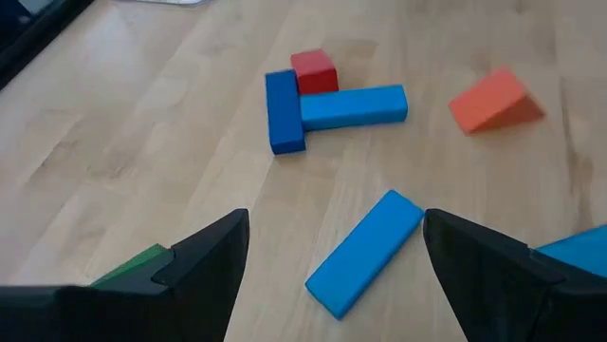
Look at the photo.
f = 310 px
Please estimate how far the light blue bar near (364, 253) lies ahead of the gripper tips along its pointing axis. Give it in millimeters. 47 millimeters
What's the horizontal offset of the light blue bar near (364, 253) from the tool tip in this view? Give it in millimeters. right 22 millimeters
